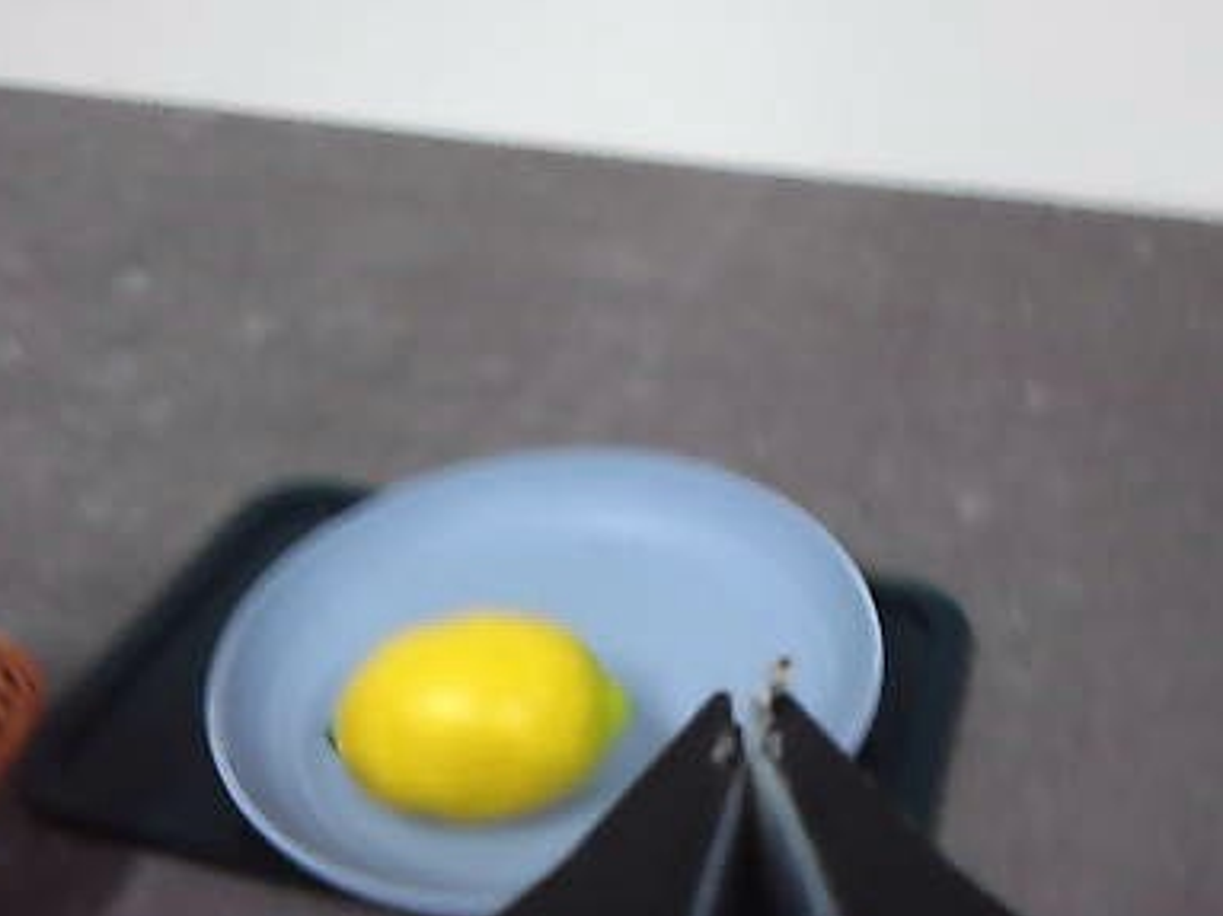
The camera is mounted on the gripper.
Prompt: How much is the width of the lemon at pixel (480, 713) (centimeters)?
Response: 5.6 centimeters

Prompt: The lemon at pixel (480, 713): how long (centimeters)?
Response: 8.0 centimeters

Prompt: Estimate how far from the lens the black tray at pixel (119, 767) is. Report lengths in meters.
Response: 0.438 meters

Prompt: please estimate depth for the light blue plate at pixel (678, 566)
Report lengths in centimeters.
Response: 50.1 centimeters

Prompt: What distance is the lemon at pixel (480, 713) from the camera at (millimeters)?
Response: 386 millimeters

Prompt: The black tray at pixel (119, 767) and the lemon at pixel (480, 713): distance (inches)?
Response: 5.2 inches

